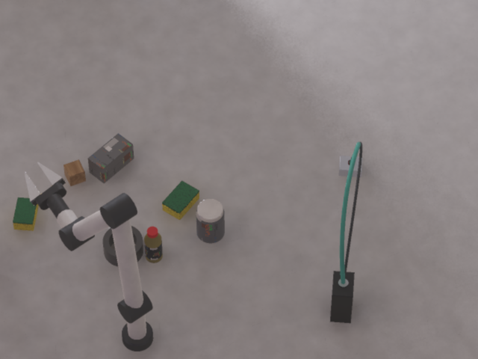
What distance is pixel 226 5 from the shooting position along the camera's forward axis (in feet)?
18.636

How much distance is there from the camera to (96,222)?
4603mm

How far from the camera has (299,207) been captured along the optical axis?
17.149 feet

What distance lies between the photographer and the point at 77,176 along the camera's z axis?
206.66 inches

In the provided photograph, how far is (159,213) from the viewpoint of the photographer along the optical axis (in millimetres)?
5215

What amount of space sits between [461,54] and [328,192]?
2.138ft

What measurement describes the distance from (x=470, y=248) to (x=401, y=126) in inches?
18.13

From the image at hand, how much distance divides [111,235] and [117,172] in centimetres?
25.2

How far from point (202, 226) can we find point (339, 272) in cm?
41.2

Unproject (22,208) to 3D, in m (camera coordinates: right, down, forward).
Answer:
(-0.598, 0.080, 5.180)

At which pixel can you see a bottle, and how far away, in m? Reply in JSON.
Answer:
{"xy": [153, 245], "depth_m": 5.049}

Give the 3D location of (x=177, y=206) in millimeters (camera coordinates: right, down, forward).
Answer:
(-171, 75, 5183)

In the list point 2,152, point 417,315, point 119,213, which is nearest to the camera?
point 119,213

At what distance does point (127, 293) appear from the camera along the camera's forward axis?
15.639 feet

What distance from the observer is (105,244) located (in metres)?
5.093

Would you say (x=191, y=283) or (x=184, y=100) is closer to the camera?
(x=191, y=283)

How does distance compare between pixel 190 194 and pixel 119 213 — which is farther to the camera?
pixel 190 194

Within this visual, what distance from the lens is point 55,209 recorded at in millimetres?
4786
